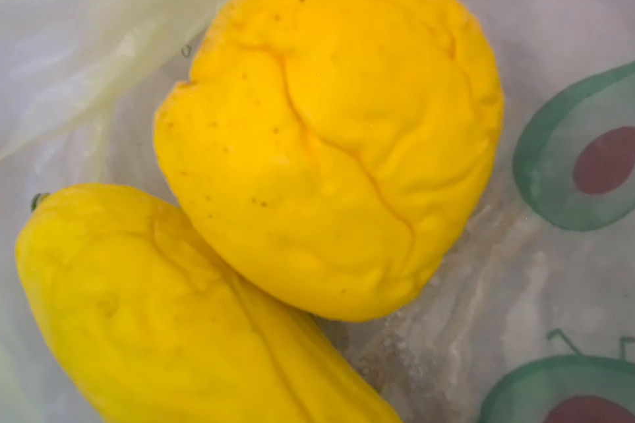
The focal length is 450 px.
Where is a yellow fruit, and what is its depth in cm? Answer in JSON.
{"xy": [328, 132], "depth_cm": 7.9}
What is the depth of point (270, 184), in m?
0.08
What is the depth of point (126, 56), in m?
0.16
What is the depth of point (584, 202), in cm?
12.7
